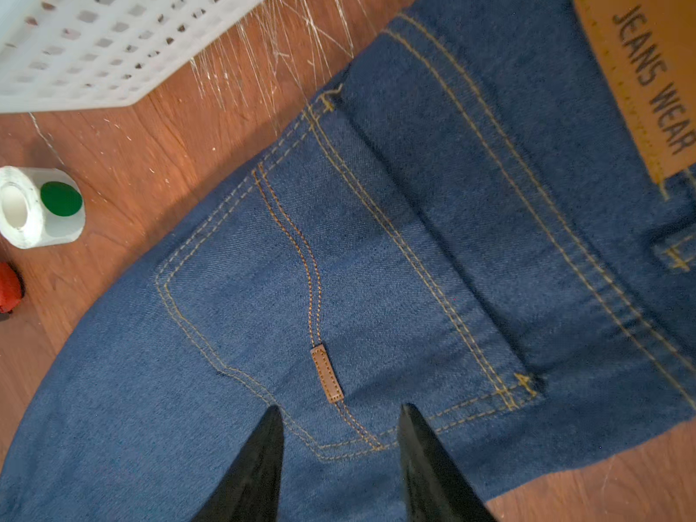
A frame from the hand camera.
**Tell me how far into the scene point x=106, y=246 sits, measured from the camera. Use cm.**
22.2

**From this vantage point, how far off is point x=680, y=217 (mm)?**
110

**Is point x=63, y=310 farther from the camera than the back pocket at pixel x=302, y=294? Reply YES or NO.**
YES

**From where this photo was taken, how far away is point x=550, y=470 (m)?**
0.124

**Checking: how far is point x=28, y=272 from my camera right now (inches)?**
9.9

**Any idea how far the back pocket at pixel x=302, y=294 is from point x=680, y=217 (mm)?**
158

